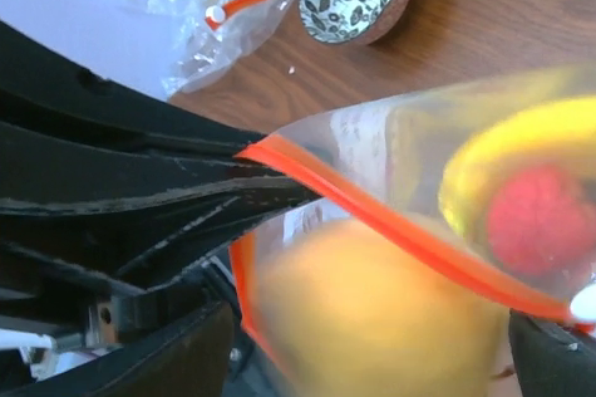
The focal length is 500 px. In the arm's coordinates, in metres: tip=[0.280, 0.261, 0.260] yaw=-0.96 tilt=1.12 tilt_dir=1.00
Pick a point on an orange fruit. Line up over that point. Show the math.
Orange fruit: at (375, 332)
Where the gripper would land: (368, 309)
Offset right in the picture ≈ 0.010 m
Offset up in the picture ≈ -0.005 m
Picture right, in the arm's axes = (cos(yaw), sin(yaw)) = (cos(-0.96), sin(-0.96)) = (0.574, -0.819)
Picture up, in the arm's axes = (-sin(yaw), cos(yaw)) = (0.819, 0.574)
Move = offset right * picture right + offset up * picture up = 0.010 * (0.574, -0.819) + (-0.005) * (0.819, 0.574) = (0.002, -0.011) m
Target = tip + move = (0.280, 0.261) + (0.002, -0.011) = (0.282, 0.250) m
Length of the move = sqrt(0.002^2 + (-0.011)^2) = 0.011 m
Lined up already (within 0.02 m)? 0.011 < 0.02, so yes
